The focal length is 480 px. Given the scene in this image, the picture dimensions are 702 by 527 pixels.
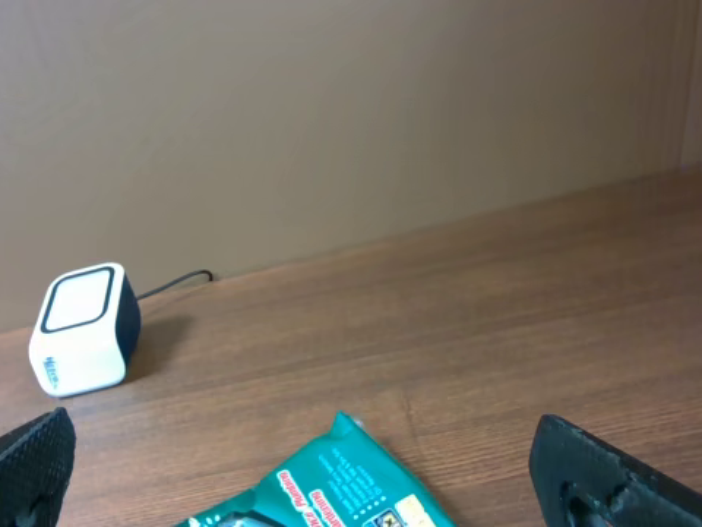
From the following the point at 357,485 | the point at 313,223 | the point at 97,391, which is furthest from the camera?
the point at 313,223

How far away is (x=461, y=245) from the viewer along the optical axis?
23.00 inches

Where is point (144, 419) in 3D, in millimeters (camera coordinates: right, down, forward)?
(-180, 135, 395)

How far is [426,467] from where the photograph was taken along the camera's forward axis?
309 mm

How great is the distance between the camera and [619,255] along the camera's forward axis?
0.500 metres

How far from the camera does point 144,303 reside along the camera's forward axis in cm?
60.4

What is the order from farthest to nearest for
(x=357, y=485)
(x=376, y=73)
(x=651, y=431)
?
(x=376, y=73) → (x=651, y=431) → (x=357, y=485)

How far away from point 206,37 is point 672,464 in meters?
0.540

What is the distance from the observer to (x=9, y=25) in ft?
1.520

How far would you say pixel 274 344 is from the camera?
0.466 meters

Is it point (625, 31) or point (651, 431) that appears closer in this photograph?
point (651, 431)

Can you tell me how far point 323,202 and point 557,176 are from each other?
30.6cm

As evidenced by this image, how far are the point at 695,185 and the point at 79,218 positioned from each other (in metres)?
0.758

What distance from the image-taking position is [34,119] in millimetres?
505

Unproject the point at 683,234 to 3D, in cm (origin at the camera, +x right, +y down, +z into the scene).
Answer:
(33.5, -2.9, 51.3)

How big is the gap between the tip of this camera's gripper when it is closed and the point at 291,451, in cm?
26.7

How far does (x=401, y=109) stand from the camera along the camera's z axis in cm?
57.2

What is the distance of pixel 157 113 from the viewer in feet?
1.726

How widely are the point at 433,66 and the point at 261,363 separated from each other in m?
0.386

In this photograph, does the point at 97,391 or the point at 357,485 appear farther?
the point at 97,391

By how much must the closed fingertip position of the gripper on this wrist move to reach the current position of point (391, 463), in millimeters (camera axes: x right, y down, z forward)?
(33, 81, 184)

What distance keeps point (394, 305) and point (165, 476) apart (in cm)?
26.3

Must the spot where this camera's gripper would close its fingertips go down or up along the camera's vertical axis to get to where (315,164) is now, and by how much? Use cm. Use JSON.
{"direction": "up", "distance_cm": 15.6}

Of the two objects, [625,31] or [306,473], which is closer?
[306,473]

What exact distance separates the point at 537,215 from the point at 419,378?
0.331 m

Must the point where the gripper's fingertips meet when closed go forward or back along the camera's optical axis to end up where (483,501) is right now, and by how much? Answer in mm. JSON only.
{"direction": "forward", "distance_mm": 187}

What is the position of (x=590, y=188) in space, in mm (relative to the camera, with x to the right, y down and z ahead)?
(314, -100, 659)
